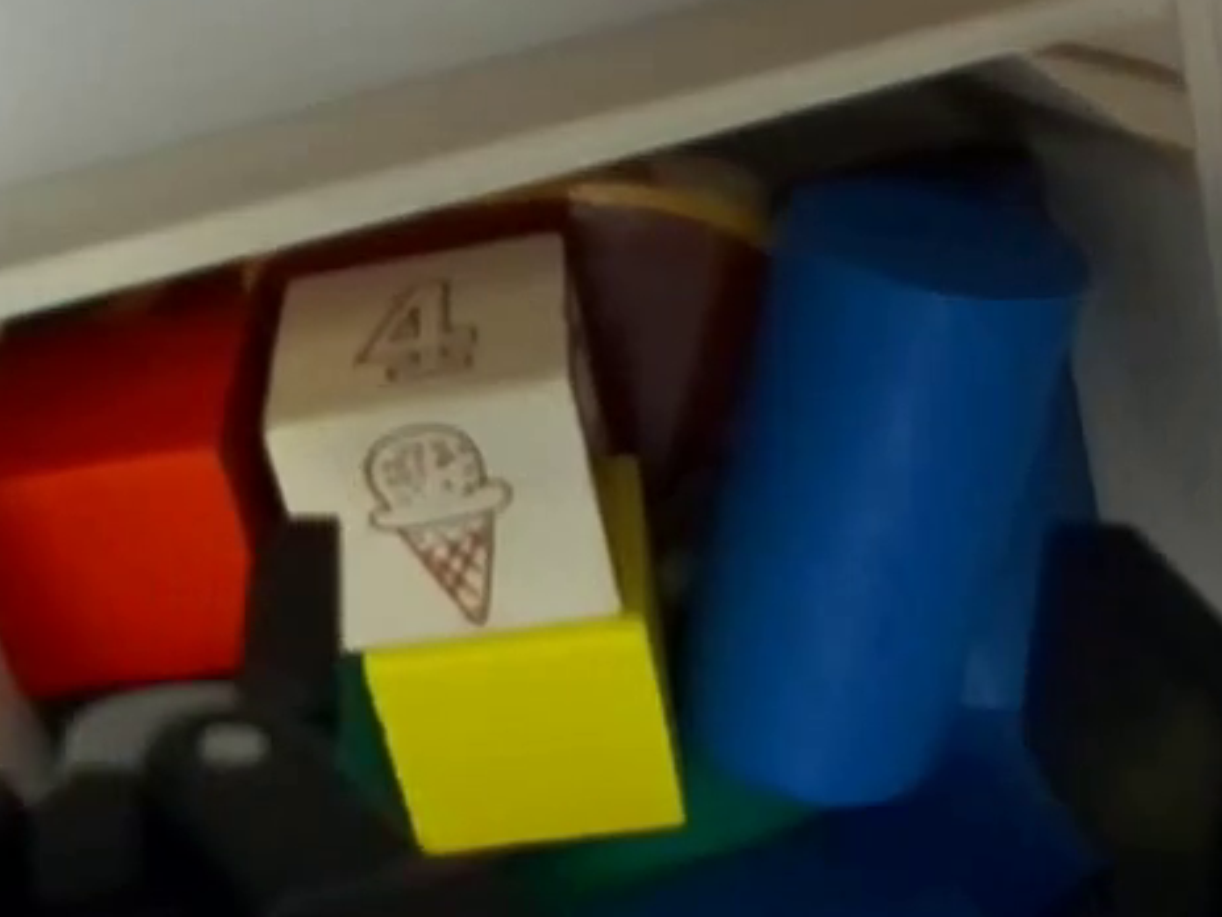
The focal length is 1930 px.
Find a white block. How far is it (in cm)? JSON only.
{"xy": [430, 415], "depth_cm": 18.1}
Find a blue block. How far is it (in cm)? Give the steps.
Position in the image: (920, 296)
Edges: (806, 803), (947, 189)
Size in pixels = sqrt((947 - 806)^2 + (803 - 189)^2) = 630 px
True size: about 6.5 cm
Depth = focal length * true size / size in pixels = 1930 * 6.5 / 630 = 19.9 cm
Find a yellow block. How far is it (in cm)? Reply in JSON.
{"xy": [522, 718], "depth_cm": 19.5}
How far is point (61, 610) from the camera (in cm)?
19.1
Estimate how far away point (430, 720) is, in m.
0.196
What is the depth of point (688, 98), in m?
0.173
